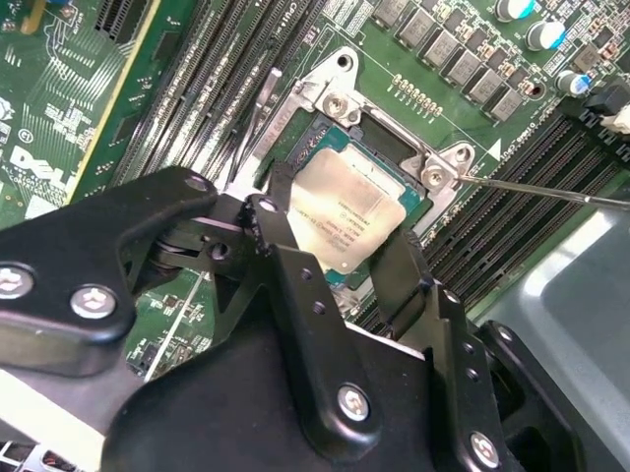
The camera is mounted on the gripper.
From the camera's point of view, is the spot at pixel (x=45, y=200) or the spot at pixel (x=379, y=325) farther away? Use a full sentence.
Of the spot at pixel (x=379, y=325) and the spot at pixel (x=45, y=200), the more distant from the viewpoint is the spot at pixel (x=379, y=325).
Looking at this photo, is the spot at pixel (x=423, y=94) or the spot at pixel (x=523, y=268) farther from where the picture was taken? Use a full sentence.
Of the spot at pixel (x=423, y=94) and the spot at pixel (x=523, y=268), the one farther from the camera is the spot at pixel (x=523, y=268).
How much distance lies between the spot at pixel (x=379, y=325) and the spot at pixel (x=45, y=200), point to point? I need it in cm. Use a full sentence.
Measured in 3D, the distance from the spot at pixel (x=379, y=325) to the spot at pixel (x=45, y=200) is 15.5 cm.
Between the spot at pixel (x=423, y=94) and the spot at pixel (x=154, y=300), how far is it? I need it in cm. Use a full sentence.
The spot at pixel (x=423, y=94) lies at a distance from the spot at pixel (x=154, y=300) of about 14.6 cm.
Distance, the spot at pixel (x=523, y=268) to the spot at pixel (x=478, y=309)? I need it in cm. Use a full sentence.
The straight-line distance between the spot at pixel (x=523, y=268) and the spot at pixel (x=478, y=309) is 2.7 cm.
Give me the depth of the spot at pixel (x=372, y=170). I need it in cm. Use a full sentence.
The spot at pixel (x=372, y=170) lies at roughly 14.6 cm from the camera.
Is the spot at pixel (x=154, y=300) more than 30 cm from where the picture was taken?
No
